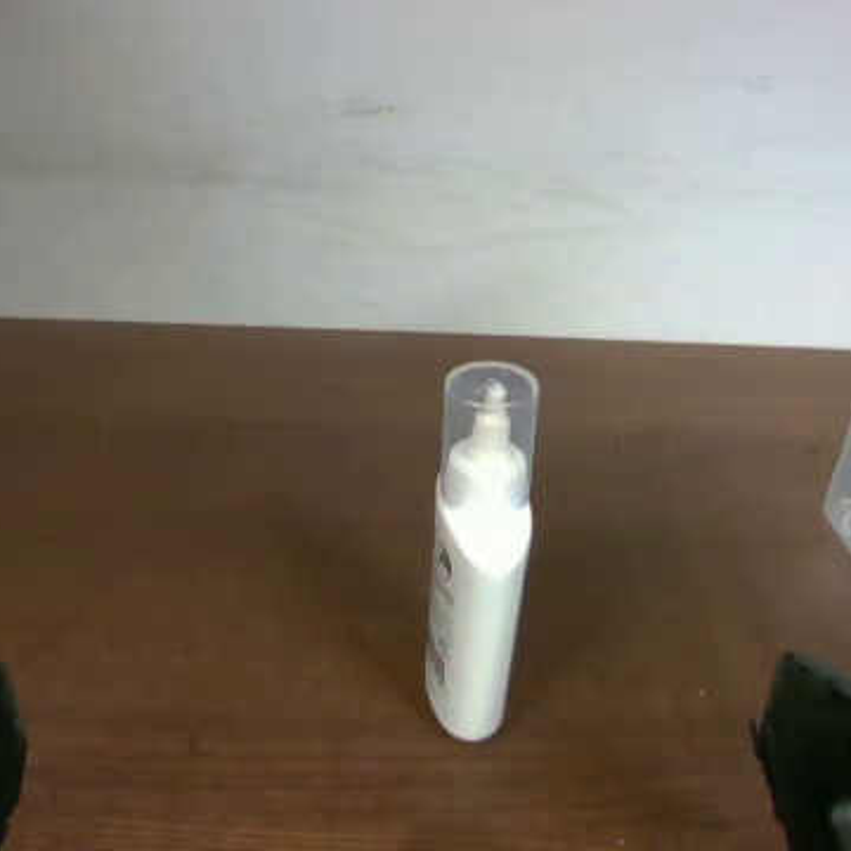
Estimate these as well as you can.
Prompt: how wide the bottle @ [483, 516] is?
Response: Approximately 0.029 m.

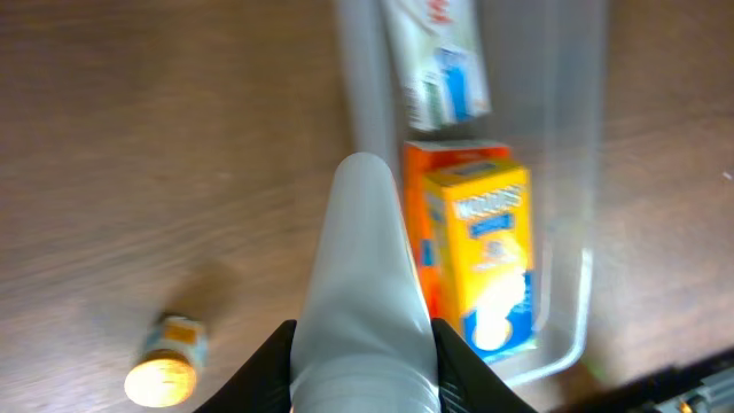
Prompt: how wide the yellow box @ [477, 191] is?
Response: Approximately 0.063 m.

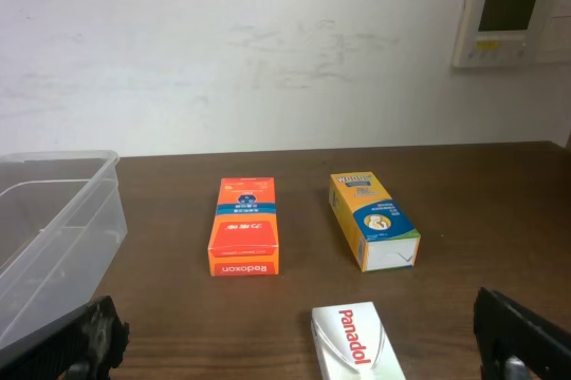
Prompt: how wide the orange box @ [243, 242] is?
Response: Approximately 0.066 m.

